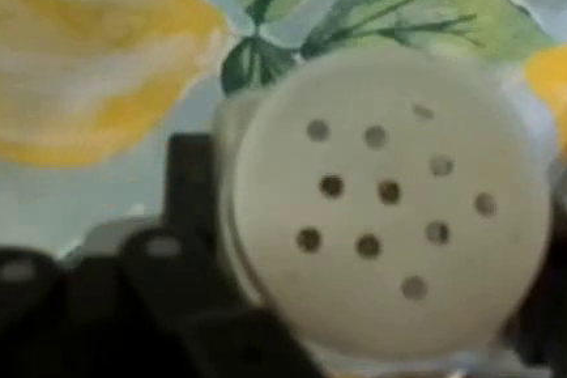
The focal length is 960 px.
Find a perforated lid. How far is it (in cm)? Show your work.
Location: (388, 202)
Edges: (225, 202), (550, 202)
Span in the image = 550 - 225 = 325 px
Actual span ≈ 4.0 cm
Depth = focal length · actual span / span in the image = 960 · 4.0 / 325 = 11.8 cm
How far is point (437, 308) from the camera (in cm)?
11.5
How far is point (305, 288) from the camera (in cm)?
11.6
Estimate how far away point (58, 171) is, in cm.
24.0
